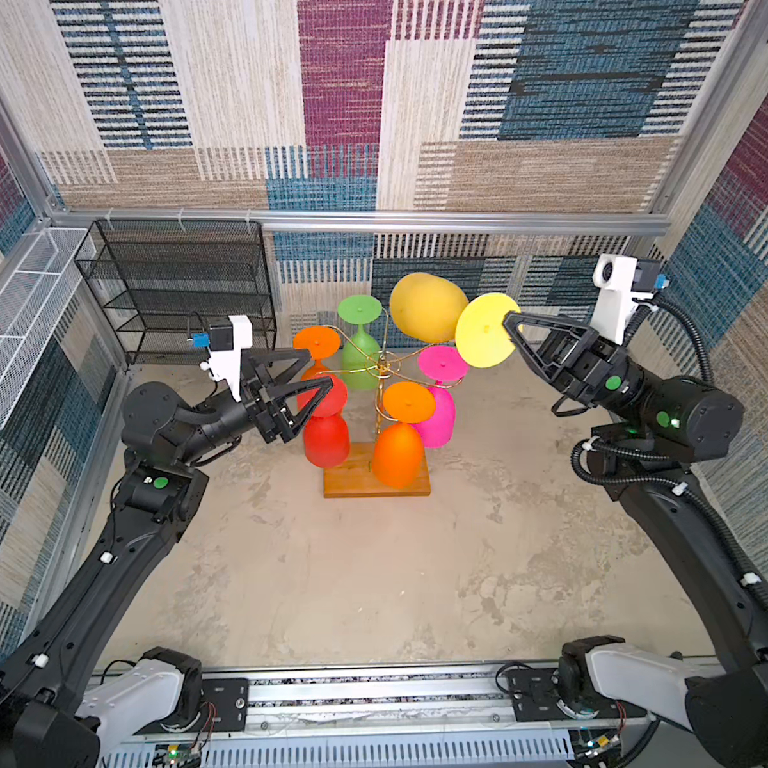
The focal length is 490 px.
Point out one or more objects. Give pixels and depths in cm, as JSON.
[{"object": "green wine glass", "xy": [360, 370], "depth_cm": 77.1}, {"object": "wooden rack base", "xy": [348, 479], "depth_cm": 99.4}]
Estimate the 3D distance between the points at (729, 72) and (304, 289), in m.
0.838
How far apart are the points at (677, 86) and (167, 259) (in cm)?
99.6
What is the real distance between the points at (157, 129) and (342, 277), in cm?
46.3
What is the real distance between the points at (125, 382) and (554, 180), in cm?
106.4
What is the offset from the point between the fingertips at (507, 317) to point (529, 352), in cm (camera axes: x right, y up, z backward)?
2.4, -3.5, -0.4
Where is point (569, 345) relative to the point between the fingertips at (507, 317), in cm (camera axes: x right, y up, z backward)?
6.4, -2.8, -0.1
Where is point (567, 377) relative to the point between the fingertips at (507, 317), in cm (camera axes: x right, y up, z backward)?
5.6, -6.1, 1.0
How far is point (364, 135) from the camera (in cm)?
86.3
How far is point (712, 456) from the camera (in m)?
0.447
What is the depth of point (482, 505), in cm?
96.8
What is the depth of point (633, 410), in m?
0.512
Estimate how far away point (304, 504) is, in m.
0.967
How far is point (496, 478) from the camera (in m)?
1.007
